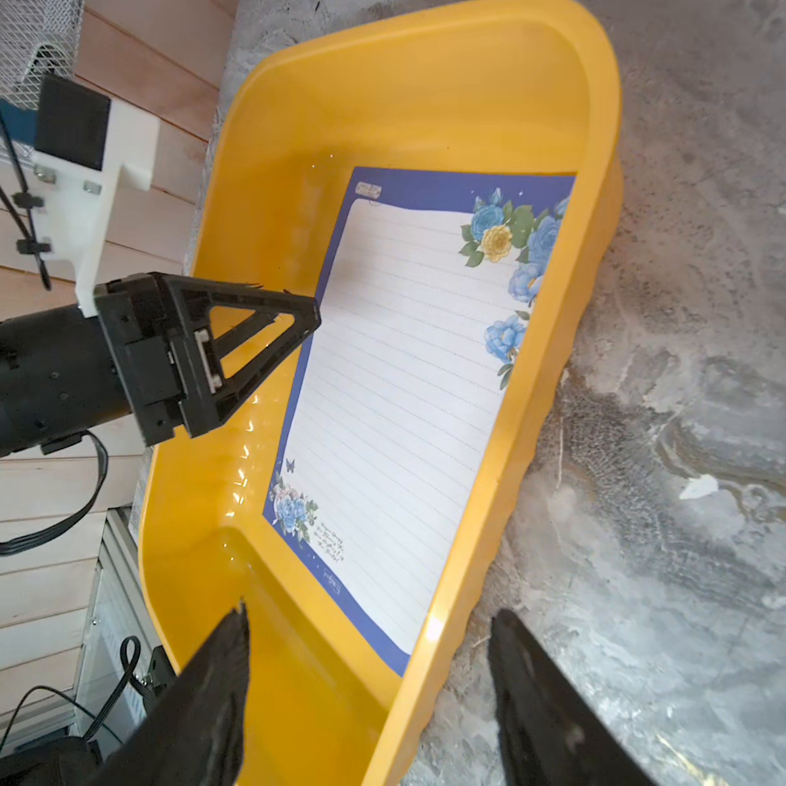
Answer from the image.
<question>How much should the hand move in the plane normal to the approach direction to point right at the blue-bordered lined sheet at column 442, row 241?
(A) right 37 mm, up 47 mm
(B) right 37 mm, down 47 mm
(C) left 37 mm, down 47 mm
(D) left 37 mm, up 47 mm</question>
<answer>A</answer>
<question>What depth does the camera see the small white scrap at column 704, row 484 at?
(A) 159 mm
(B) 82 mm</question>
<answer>A</answer>
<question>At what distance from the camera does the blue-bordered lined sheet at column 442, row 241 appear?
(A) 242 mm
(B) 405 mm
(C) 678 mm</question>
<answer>A</answer>
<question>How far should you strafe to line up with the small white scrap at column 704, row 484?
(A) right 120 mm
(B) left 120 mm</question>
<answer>A</answer>
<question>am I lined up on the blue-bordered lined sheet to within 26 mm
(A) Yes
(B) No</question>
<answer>B</answer>
